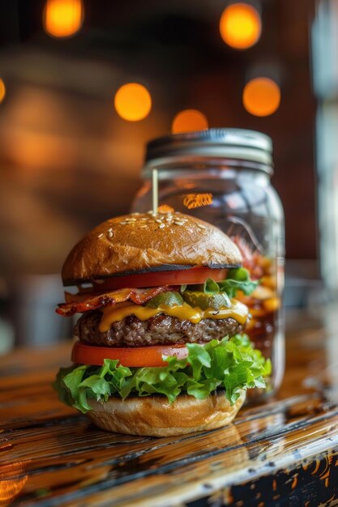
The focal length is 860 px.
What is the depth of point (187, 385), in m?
0.491
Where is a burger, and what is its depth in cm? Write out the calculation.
Position in the image: (158, 326)
Edge pixels: (147, 213), (169, 435)
Size in the image = √((169 − 147)² + (435 − 213)²) = 223 px
True size ≈ 13.0 cm
Depth = focal length × true size / size in the image = 860 × 13.0 / 223 = 50.1 cm
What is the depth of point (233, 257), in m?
0.517
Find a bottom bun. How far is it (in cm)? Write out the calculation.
Position in the image: (164, 415)
Edge pixels: (89, 416), (238, 410)
Size in the image = √((238 − 89)² + (416 − 410)²) = 149 px
True size ≈ 8.6 cm
Depth = focal length × true size / size in the image = 860 × 8.6 / 149 = 49.6 cm
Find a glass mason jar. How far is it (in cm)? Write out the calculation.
Position in the image: (234, 209)
Edge pixels: (195, 134), (280, 381)
Size in the image = √((280 − 195)² + (381 − 134)²) = 261 px
True size ≈ 18.4 cm
Depth = focal length × true size / size in the image = 860 × 18.4 / 261 = 60.6 cm
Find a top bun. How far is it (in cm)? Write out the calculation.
Position in the image: (147, 247)
Edge pixels: (68, 255), (228, 239)
Size in the image = √((228 − 68)² + (255 − 239)²) = 161 px
True size ≈ 9.5 cm
Depth = focal length × true size / size in the image = 860 × 9.5 / 161 = 50.7 cm
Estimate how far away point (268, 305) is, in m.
0.602
